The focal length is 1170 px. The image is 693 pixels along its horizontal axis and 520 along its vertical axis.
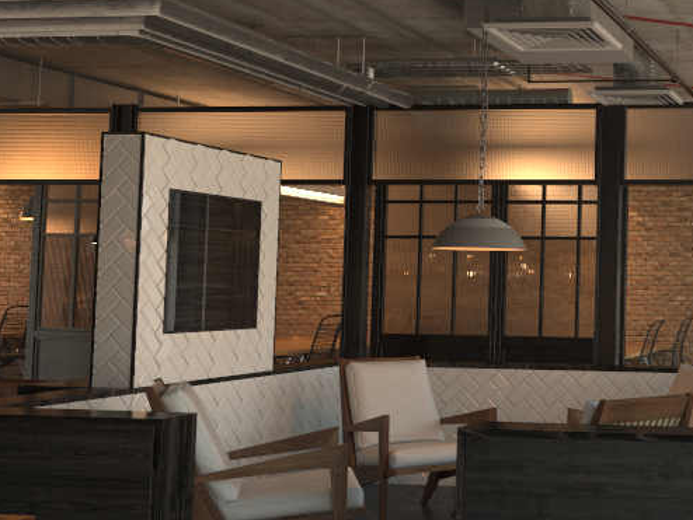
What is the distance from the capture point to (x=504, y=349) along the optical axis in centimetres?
992

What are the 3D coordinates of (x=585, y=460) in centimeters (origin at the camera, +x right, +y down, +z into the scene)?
(85, 74, 427)

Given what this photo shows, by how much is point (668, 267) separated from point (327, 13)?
6.47 metres

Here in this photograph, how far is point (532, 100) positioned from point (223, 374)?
12.0ft

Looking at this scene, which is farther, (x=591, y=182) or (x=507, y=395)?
(x=591, y=182)

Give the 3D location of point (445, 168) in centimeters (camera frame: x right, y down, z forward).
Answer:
(73, -69, 907)

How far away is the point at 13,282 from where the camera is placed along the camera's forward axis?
656 inches

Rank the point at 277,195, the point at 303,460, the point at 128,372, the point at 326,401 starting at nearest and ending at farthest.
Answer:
the point at 303,460, the point at 128,372, the point at 277,195, the point at 326,401

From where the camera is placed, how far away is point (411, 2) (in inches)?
292

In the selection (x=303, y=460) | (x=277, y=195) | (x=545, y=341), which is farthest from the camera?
(x=545, y=341)

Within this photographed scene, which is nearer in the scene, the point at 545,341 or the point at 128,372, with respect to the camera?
the point at 128,372

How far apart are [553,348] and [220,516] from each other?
4.68 metres

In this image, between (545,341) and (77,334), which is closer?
(545,341)

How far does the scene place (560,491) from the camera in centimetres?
431

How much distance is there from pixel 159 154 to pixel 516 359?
4.20m

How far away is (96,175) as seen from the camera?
408 inches

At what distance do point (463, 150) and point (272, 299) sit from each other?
2.13 meters

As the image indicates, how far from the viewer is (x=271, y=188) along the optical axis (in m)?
7.61

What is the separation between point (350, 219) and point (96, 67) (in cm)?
269

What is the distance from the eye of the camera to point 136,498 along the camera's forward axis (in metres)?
5.06

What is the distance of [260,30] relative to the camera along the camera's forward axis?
340 inches

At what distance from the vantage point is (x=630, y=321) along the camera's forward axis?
13150 mm

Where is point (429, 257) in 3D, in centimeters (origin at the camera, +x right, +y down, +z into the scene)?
(70, -2, 1024)
